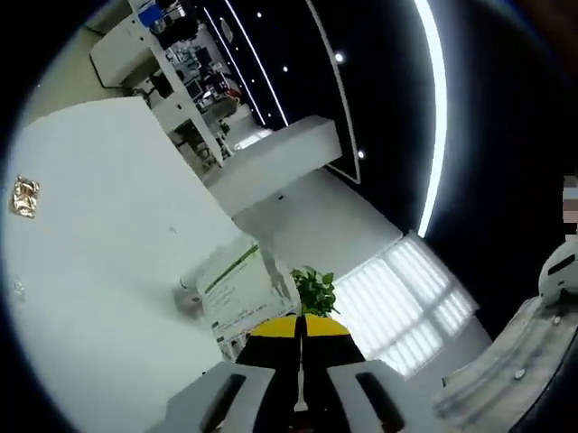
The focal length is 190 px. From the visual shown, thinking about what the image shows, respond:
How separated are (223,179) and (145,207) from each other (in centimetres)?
255.4

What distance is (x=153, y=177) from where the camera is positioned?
454mm

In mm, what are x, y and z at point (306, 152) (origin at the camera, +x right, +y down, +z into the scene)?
(151, -1199, 2908)

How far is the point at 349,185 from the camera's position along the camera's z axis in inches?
141.34

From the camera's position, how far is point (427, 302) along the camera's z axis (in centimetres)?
186.8

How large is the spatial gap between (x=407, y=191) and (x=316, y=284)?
7.743ft

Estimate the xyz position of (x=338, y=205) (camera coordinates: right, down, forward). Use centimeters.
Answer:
(73.3, -39.4, 334.6)

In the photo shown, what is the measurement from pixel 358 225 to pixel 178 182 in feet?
8.997

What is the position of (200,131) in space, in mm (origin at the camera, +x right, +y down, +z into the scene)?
(-1125, -1113, 1795)

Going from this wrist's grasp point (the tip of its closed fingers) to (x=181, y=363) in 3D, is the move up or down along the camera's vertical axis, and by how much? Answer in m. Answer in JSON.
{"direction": "down", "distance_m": 0.181}

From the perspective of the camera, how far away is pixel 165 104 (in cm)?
137.7

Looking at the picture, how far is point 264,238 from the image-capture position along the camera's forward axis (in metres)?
3.335

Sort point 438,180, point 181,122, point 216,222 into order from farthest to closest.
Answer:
point 181,122, point 438,180, point 216,222

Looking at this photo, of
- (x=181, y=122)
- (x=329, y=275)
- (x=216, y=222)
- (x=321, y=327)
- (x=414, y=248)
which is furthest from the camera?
(x=414, y=248)

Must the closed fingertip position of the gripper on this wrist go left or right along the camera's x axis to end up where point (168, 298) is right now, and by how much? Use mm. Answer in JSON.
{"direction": "left", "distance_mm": 255}

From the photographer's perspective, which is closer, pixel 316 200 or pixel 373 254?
pixel 373 254

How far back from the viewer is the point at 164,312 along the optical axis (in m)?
0.264

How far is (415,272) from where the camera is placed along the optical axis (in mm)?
2173

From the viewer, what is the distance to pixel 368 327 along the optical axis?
1.981m

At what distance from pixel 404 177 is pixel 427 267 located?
1372 mm

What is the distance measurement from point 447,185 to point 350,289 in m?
1.857

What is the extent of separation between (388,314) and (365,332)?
14.51 inches

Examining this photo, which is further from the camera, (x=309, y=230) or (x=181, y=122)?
(x=309, y=230)

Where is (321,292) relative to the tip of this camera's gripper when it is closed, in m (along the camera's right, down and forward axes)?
(0.142, 0.318, 0.899)

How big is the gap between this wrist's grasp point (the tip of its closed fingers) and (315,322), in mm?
32

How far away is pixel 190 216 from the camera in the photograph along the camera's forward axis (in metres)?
0.604

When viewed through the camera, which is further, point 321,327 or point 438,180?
point 438,180
